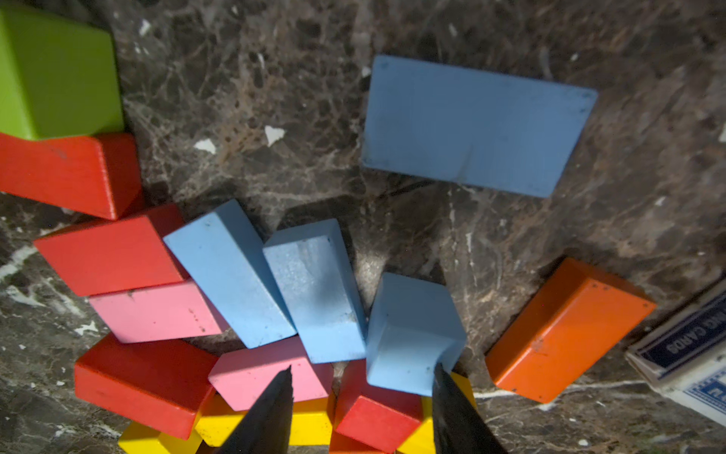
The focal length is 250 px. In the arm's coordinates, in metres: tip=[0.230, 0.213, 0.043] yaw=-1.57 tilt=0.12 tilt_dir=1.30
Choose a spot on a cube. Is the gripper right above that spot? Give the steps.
Cube: at (412, 334)
Spot straight below the gripper: (364, 354)
Gap right in the image ≈ 0.017 m
Gap up in the image ≈ 0.020 m
Image right, in the arm's axes = (cos(yaw), sin(yaw)) = (cos(-1.57), sin(-1.57)) = (0.001, -1.000)
Image up, in the arm's axes = (-sin(yaw), cos(yaw)) = (1.000, 0.001)
Move = gap right × image right + gap up × image up = 0.017 × (0.001, -1.000) + 0.020 × (1.000, 0.001) = (0.020, -0.017) m
New position = tip + move = (0.230, 0.213) + (0.020, -0.017) = (0.250, 0.196) m
Length of the move = √(0.020² + (-0.017)²) = 0.026 m
Lined up (within 0.02 m)? 0.026 ≥ 0.02, so no
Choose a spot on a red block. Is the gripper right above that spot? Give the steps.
Red block: at (377, 412)
Spot straight below the gripper: (364, 354)
Gap right in the image ≈ 0.007 m
Gap up in the image ≈ -0.025 m
Image right, in the arm's axes = (cos(yaw), sin(yaw)) = (cos(-1.57), sin(-1.57)) = (0.001, -1.000)
Image up, in the arm's axes = (-sin(yaw), cos(yaw)) = (1.000, 0.001)
Move = gap right × image right + gap up × image up = 0.007 × (0.001, -1.000) + (-0.025) × (1.000, 0.001) = (-0.025, -0.007) m
New position = tip + move = (0.230, 0.213) + (-0.025, -0.007) = (0.205, 0.206) m
Length of the move = √((-0.025)² + (-0.007)²) = 0.026 m
Lined up (within 0.02 m)? 0.026 ≥ 0.02, so no
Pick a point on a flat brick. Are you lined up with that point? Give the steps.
Flat brick: at (475, 125)
Spot straight below the gripper: (364, 354)
Gap right in the image ≈ 0.030 m
Gap up in the image ≈ 0.082 m
Image right, in the arm's axes = (cos(yaw), sin(yaw)) = (cos(-1.57), sin(-1.57)) = (0.001, -1.000)
Image up, in the arm's axes = (-sin(yaw), cos(yaw)) = (1.000, 0.001)
Move = gap right × image right + gap up × image up = 0.030 × (0.001, -1.000) + 0.082 × (1.000, 0.001) = (0.082, -0.030) m
New position = tip + move = (0.230, 0.213) + (0.082, -0.030) = (0.312, 0.183) m
Length of the move = √(0.082² + (-0.030)²) = 0.087 m
Lined up (within 0.02 m)? 0.087 ≥ 0.02, so no
